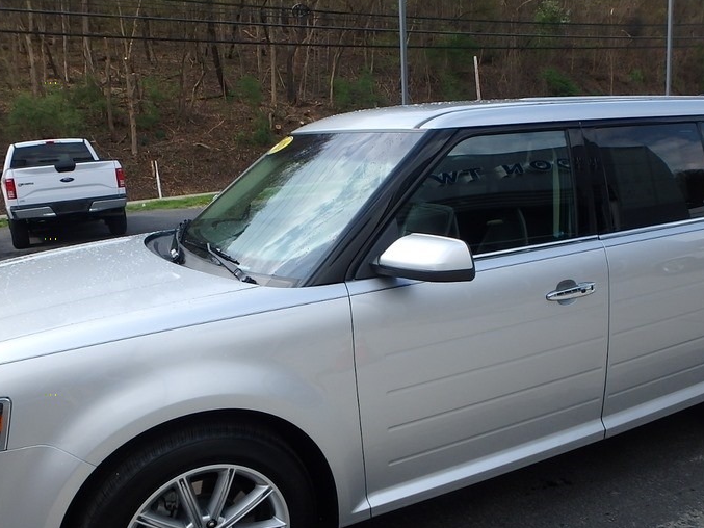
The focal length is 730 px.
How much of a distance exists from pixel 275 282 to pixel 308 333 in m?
0.26

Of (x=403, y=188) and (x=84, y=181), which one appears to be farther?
(x=84, y=181)

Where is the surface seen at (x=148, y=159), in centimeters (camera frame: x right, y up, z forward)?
(-758, 389, 2727)

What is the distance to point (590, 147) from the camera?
3236 mm

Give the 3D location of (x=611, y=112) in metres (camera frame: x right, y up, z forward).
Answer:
(1.21, 0.70, 3.35)

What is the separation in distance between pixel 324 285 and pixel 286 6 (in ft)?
108

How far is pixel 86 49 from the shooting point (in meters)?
28.4

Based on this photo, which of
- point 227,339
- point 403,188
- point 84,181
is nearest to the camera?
point 227,339

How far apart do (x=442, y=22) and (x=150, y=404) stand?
39531 mm

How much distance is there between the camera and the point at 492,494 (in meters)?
3.42

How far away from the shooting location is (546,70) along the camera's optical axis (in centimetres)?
4270

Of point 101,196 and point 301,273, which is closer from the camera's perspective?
point 301,273

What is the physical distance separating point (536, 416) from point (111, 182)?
11327 mm

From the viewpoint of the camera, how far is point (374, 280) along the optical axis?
2639mm

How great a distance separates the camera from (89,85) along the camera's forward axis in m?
28.5

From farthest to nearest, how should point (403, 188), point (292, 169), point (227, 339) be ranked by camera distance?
1. point (292, 169)
2. point (403, 188)
3. point (227, 339)

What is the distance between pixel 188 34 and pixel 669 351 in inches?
1228

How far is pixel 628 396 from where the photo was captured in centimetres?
331

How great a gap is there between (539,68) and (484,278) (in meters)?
43.2

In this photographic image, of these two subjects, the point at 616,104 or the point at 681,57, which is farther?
the point at 681,57

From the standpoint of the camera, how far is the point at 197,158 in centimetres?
2789

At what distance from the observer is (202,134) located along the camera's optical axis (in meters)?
29.6

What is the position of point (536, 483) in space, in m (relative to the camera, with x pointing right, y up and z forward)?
(0.90, -1.07, 3.50)
